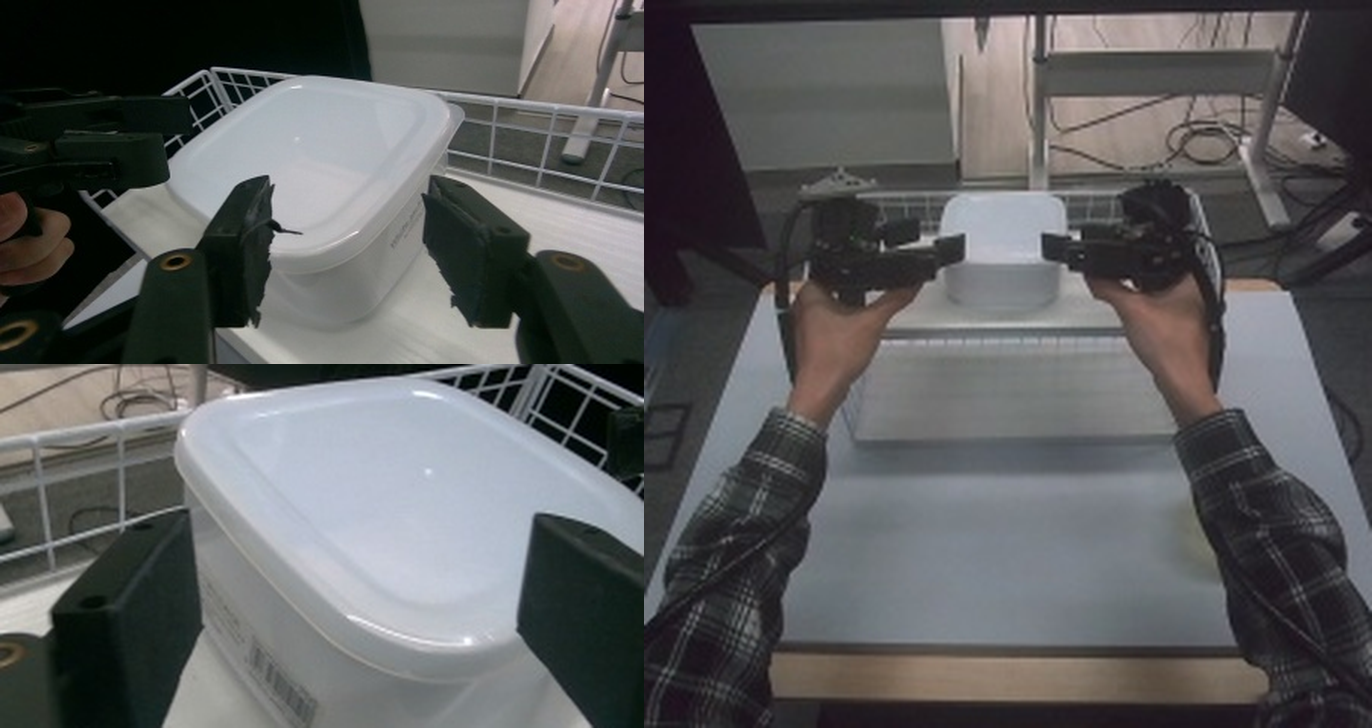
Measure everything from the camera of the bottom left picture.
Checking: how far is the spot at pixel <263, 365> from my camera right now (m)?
Roughly 1.508 m.
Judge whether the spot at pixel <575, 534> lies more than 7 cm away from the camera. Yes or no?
Yes.
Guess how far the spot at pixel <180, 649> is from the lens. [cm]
Roughly 10.2 cm.
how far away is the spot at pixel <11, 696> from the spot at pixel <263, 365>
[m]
Roughly 1.537 m.
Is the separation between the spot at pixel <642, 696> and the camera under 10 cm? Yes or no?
Yes.
